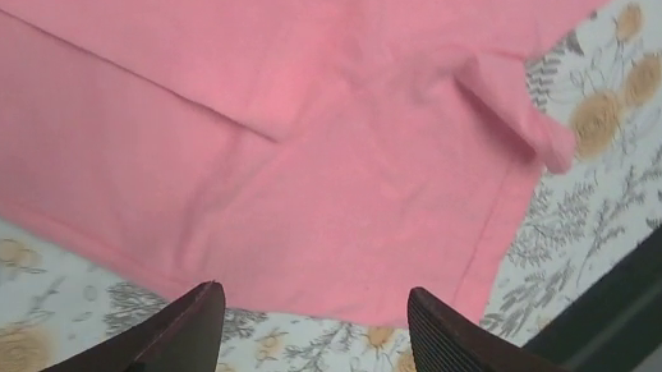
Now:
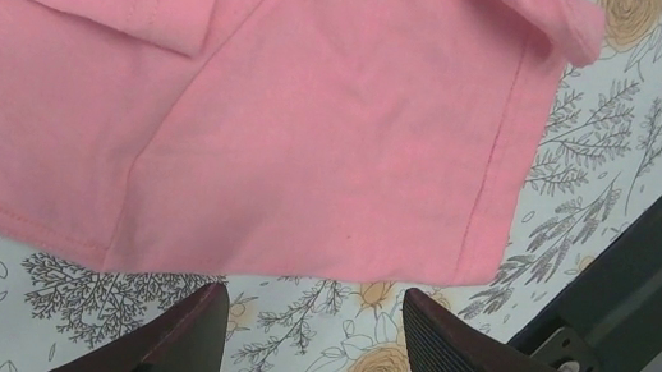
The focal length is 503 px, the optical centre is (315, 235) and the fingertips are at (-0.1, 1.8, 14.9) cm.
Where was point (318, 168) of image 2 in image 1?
[353, 232]
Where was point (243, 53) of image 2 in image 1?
[314, 140]
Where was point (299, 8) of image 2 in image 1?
[359, 112]
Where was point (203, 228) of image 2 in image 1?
[257, 272]
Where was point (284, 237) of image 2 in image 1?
[317, 284]
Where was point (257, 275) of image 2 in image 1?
[291, 314]
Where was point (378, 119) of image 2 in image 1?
[402, 198]
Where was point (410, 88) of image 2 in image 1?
[429, 177]
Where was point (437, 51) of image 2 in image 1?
[452, 151]
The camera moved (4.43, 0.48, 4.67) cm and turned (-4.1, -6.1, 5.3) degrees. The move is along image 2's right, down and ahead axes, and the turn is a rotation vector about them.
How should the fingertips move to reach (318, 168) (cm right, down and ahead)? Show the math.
In image 1: (353, 232)
Lens distortion: small
Corrected for the turn = (353, 232) rotated by (4.1, 6.1, -5.3) degrees = (406, 190)
Disparity in x = 406 − 318 = 88 px
Pixels from centre = 406 − 315 = 91 px
Depth = (focal length × move right − pixels from centre × move ahead) ÷ disparity = (503 × 4.43 − 91 × 4.67) ÷ 88 = (2228.29 − 424.97) ÷ 88 = 1803.32 ÷ 88 = 20.5 cm
Right of the camera = (x − centre x) × depth ÷ focal length = (318 − 315) × 20.5 ÷ 503 = 0.1 cm
Down from the camera = (y − centre y) × depth ÷ focal length = (168 − 235) × 20.5 ÷ 503 = -2.7 cm
From the fingertips = (right, down, depth) − fingertips = (0.1, -2.7, 20.5) − (-0.1, 1.8, 14.9) = (0.2, -4.5, 5.6) cm
Between the fingers? no
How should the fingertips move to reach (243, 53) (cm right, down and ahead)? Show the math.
In image 1: (314, 140)
Lens distortion: small
Corrected for the turn = (314, 140) rotated by (4.1, 6.1, -5.3) degrees = (357, 100)
Disparity in x = 357 − 243 = 114 px
Pixels from centre = 357 − 315 = 42 px
Depth = (focal length × move right − pixels from centre × move ahead) ÷ disparity = (503 × 4.43 − 42 × 4.67) ÷ 114 = (2228.29 − 196.14) ÷ 114 = 2032.15 ÷ 114 = 17.8 cm
Right of the camera = (x − centre x) × depth ÷ focal length = (243 − 315) × 17.8 ÷ 503 = -2.5 cm
Down from the camera = (y − centre y) × depth ÷ focal length = (53 − 235) × 17.8 ÷ 503 = -6.4 cm
From the fingertips = (right, down, depth) − fingertips = (-2.5, -6.4, 17.8) − (-0.1, 1.8, 14.9) = (-2.4, -8.2, 2.9) cm
Between the fingers? no
